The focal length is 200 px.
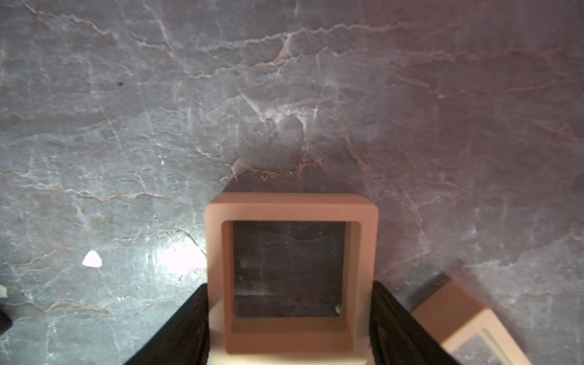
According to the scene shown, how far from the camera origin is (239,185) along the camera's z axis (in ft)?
0.328

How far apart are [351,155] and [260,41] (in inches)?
2.55

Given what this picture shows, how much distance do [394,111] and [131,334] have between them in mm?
171

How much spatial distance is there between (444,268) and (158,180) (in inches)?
6.03

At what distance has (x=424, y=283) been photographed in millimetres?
110

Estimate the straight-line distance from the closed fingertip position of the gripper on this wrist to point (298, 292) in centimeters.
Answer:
1.4

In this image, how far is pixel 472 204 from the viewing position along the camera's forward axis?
0.106m

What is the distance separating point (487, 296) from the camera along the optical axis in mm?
113

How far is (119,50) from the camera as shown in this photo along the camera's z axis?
9.1 centimetres

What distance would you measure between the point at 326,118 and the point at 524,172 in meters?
0.106

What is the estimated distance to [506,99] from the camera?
10.0 centimetres

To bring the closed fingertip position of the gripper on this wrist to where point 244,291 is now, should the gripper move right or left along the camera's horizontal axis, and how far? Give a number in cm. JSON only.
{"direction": "left", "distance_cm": 2.3}

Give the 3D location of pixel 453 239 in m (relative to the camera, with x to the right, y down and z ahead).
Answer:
(0.088, 0.030, 0.108)

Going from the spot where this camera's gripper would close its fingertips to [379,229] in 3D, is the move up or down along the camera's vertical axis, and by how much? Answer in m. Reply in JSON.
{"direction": "up", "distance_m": 0.026}

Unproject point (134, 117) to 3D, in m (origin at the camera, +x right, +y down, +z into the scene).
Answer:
(-0.071, -0.027, 0.095)

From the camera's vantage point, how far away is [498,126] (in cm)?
10.1

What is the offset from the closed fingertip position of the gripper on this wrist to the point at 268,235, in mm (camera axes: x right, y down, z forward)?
(-11, -24, 8)

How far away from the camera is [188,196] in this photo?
100 mm

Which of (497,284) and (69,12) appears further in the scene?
(497,284)

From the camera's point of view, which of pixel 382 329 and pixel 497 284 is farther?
pixel 497 284

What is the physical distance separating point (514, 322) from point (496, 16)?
151 millimetres

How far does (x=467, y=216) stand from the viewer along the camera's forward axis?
10.6 centimetres

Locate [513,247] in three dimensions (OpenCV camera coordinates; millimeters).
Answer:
(122, 34, 110)

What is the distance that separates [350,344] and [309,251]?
0.129 ft
